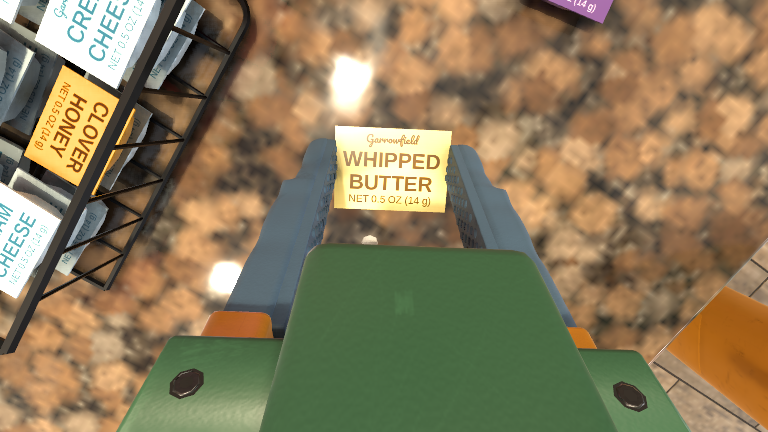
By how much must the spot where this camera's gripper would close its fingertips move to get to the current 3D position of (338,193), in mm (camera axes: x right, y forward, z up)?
(-24, 2, -15)

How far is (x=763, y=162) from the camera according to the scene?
23.0 centimetres

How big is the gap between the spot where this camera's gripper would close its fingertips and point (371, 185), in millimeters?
15

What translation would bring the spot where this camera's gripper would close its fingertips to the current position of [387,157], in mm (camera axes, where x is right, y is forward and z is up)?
(-2, -2, 1)

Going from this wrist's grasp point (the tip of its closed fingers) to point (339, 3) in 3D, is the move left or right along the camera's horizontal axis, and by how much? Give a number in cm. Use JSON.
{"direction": "left", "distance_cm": 2.8}

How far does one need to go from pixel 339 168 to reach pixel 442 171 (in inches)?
1.79

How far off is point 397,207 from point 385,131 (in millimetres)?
34

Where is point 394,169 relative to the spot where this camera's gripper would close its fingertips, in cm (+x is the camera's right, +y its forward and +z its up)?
(0.1, -0.1, -0.5)

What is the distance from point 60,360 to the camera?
0.840 ft

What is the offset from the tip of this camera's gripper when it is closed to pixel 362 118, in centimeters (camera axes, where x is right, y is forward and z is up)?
(-1.6, 5.3, 3.2)

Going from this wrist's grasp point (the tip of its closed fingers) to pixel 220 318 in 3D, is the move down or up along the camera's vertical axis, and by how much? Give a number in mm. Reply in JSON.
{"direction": "down", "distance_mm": 46}

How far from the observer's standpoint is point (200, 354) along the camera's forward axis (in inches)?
2.38

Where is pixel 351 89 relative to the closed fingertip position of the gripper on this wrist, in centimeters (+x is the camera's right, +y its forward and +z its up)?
(-2.2, 4.9, 4.7)

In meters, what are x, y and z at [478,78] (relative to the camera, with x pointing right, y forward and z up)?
(0.054, 0.215, 0.078)

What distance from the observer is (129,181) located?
8.93 inches

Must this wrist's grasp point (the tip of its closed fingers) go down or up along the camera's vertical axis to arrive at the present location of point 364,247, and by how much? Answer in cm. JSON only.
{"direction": "down", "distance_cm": 2.9}

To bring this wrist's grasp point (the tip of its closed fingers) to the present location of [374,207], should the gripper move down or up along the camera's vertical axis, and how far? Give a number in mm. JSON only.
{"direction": "down", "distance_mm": 21}

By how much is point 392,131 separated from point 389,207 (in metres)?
0.033

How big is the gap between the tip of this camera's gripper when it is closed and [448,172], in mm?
26

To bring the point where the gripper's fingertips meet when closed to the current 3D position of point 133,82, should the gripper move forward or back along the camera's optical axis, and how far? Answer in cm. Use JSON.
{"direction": "back", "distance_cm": 2.0}
